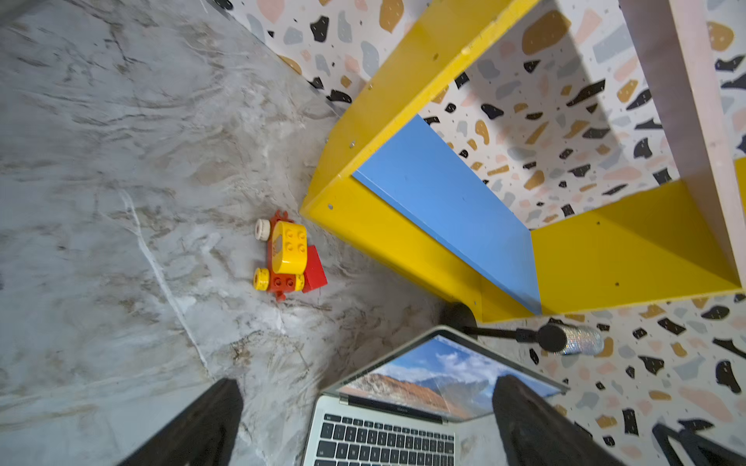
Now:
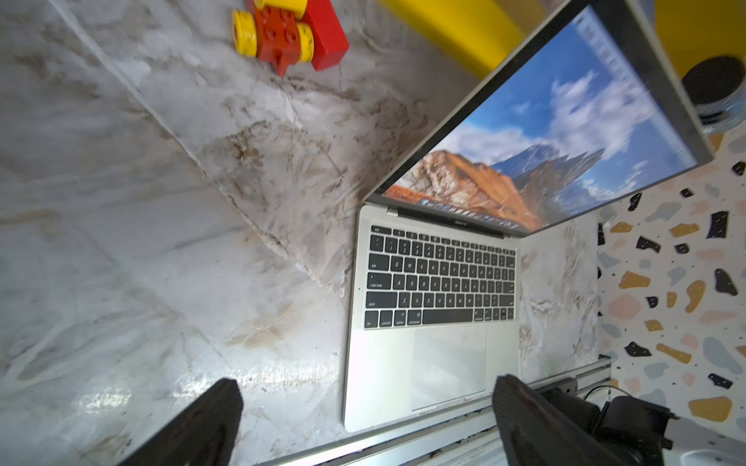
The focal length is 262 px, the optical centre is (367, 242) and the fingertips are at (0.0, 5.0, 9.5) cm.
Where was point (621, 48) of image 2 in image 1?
[467, 347]
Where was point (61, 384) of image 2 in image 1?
out of view
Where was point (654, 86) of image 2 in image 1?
[497, 359]
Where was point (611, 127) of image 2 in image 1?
[485, 371]
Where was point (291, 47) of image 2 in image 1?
[289, 289]
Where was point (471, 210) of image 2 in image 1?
[408, 403]
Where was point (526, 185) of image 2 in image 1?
[444, 393]
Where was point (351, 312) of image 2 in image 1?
out of view
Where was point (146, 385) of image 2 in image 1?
out of view
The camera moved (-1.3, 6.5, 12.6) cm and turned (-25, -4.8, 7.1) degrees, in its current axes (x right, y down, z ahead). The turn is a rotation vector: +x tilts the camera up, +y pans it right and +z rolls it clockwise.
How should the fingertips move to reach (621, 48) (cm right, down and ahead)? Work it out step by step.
In image 1: (467, 347)
Lens distortion: small, but non-square pixels can throw off triangulation
Depth by eye ≈ 14.3 cm
Right of the camera ≈ 13.8 cm
Down from the camera ≈ -10.0 cm
Offset = (right, down, depth) - fingertips = (13.8, -10.0, 14.3) - (0.0, 5.0, 9.5) = (13.8, -15.0, 4.8) cm
Would the fingertips close on that exact spot? no
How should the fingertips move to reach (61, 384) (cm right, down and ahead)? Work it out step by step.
In image 1: out of view, so can't triangulate
Depth by eye ≈ 16.1 cm
Right of the camera ≈ -18.9 cm
Down from the camera ≈ 8.1 cm
Offset = (right, down, depth) - fingertips = (-18.9, 8.1, 16.1) - (0.0, 5.0, 9.5) = (-18.9, 3.1, 6.6) cm
Would the fingertips close on that exact spot? no
